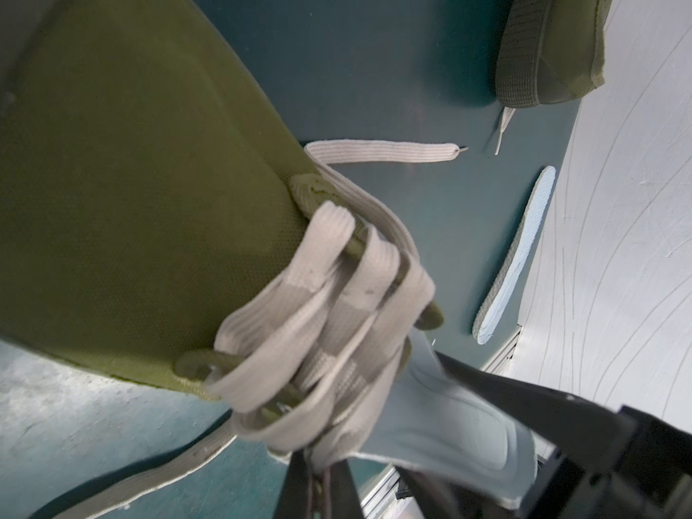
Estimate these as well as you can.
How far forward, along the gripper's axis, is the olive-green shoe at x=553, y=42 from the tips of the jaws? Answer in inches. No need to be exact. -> ~7 in
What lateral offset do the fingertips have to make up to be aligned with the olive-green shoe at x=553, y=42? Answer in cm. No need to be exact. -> right: 16 cm
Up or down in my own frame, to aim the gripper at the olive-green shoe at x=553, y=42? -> up
